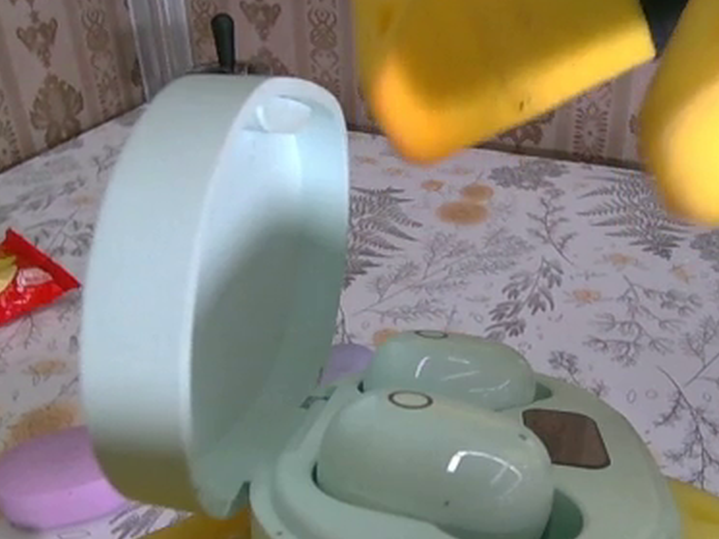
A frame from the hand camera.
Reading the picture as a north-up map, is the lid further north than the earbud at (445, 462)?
Yes.

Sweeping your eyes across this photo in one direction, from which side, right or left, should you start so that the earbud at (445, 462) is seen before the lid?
Right.

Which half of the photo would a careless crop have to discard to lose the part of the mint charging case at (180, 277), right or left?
Left.

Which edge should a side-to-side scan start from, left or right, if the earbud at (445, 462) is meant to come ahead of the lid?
Right.

